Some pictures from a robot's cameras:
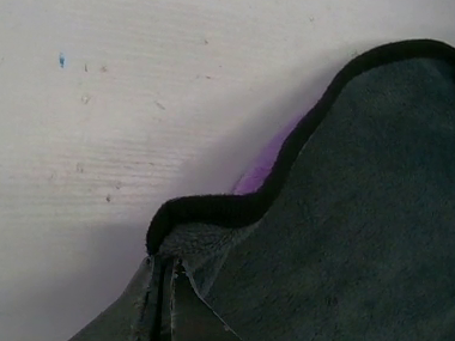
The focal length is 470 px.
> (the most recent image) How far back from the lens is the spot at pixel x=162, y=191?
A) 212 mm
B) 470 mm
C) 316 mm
A)
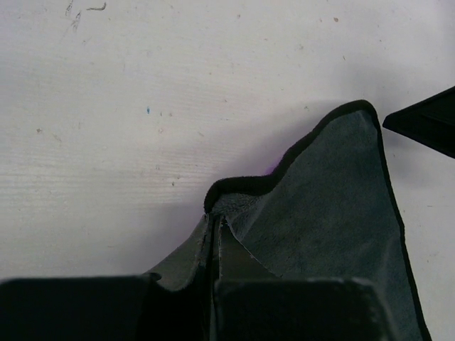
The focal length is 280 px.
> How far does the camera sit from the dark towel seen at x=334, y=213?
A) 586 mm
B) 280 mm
B)
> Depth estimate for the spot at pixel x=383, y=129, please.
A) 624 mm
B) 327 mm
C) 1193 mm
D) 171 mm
B)
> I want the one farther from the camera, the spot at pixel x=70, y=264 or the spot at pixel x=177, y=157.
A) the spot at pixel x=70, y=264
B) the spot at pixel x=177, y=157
B)
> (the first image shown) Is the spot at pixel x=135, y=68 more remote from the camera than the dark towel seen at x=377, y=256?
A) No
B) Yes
A)
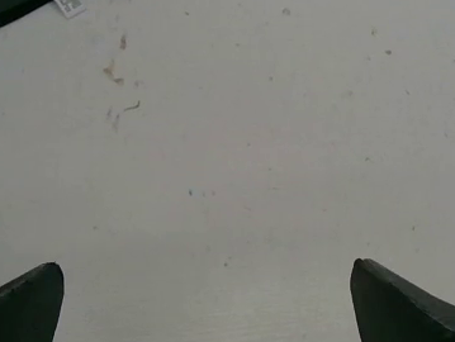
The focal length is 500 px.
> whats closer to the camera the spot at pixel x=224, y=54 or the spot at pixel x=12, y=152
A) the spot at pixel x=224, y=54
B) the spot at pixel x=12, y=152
B)
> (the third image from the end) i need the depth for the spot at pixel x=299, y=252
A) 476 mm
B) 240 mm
B)
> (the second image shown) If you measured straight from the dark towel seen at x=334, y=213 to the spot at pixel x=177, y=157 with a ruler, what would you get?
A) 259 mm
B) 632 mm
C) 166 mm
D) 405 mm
C)
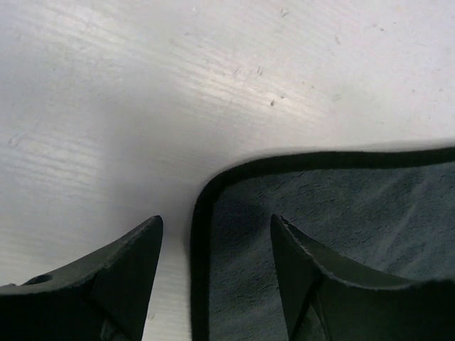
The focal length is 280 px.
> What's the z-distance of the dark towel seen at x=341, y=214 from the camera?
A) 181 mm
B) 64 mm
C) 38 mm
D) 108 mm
A)
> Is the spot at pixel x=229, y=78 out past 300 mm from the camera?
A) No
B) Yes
A)
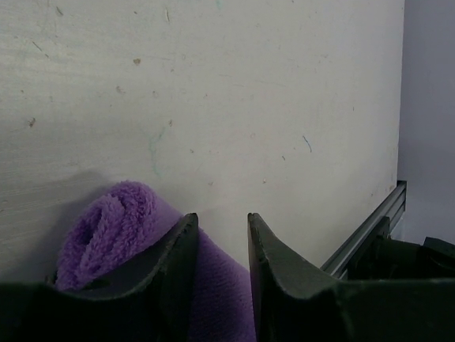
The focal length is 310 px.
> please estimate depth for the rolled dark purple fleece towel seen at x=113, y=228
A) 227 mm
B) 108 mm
B)
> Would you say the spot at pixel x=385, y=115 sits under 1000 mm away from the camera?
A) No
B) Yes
B)
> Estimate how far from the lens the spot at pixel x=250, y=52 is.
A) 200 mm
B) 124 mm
A)
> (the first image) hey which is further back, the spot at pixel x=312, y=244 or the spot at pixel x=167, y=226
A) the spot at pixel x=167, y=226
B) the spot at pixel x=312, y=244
B)
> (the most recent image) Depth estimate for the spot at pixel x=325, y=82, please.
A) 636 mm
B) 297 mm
B)
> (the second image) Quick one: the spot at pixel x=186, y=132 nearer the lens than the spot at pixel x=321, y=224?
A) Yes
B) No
A)
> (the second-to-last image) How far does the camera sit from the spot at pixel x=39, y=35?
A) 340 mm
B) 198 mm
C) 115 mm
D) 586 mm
C)
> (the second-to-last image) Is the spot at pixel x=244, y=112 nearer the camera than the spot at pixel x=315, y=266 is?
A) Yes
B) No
B)
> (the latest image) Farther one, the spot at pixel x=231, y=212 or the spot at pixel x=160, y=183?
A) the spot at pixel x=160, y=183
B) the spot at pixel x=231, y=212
B)
